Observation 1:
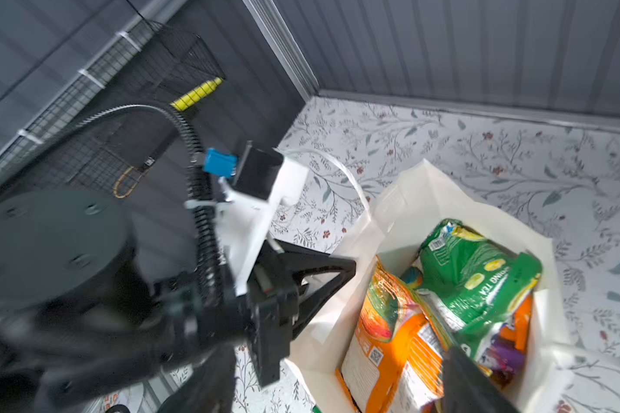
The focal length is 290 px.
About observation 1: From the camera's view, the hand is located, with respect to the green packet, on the left.
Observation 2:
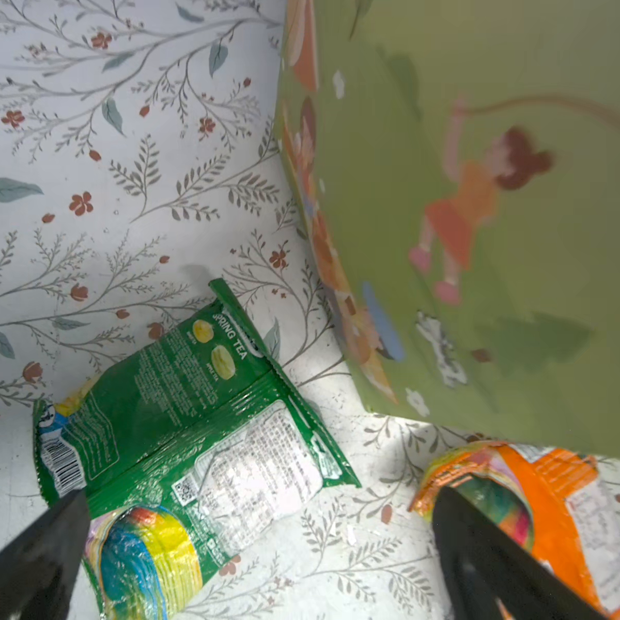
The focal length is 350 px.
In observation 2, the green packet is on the left.
